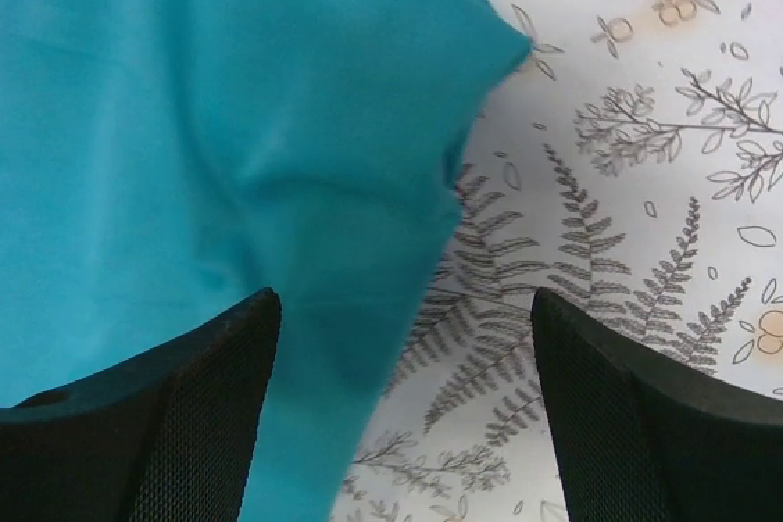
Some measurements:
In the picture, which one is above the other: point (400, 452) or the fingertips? the fingertips
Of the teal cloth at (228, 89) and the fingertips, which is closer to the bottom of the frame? the fingertips
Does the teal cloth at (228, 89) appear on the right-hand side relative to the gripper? no
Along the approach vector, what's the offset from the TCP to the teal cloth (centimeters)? 3.8
